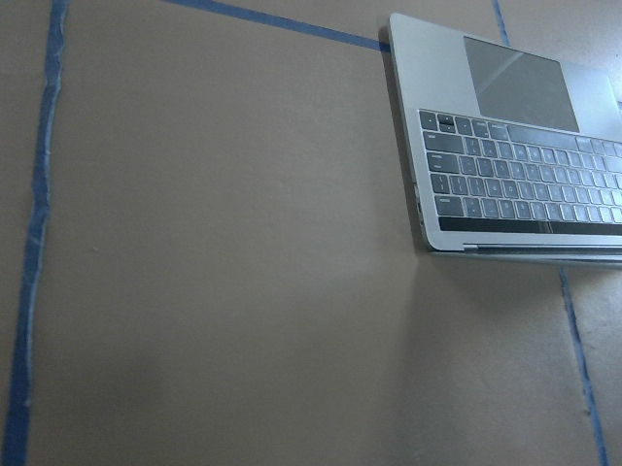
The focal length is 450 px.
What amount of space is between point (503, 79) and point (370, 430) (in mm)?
347

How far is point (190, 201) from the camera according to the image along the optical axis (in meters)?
0.28

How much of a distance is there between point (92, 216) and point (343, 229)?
16.0 centimetres

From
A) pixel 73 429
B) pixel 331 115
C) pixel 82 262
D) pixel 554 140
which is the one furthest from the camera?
pixel 554 140

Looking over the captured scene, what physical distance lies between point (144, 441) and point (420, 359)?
0.18 meters

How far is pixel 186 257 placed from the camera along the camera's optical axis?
0.884 ft

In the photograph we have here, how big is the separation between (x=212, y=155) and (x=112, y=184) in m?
0.06

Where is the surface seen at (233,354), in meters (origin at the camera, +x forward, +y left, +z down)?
(0.265, 0.046, 0.070)

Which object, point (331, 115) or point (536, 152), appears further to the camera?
point (536, 152)

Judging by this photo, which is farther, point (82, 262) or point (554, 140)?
point (554, 140)

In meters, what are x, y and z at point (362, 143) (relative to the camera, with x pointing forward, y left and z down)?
(0.349, -0.039, -0.072)

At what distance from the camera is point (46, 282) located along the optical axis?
0.24 m

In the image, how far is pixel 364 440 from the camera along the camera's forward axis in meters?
0.28

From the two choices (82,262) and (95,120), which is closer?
(82,262)

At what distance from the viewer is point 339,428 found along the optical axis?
27.8 cm

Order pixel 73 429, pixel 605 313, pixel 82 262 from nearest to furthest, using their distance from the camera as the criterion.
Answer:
pixel 73 429, pixel 82 262, pixel 605 313

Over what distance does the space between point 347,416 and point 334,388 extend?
0.74 inches

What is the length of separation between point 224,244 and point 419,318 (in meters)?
0.15

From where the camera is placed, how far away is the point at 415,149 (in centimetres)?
36.2

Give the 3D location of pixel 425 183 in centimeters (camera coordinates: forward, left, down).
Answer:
(35.5, -8.9, -4.1)

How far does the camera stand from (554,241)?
39.8 cm

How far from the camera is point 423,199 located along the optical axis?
350 mm

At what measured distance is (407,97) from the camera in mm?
375
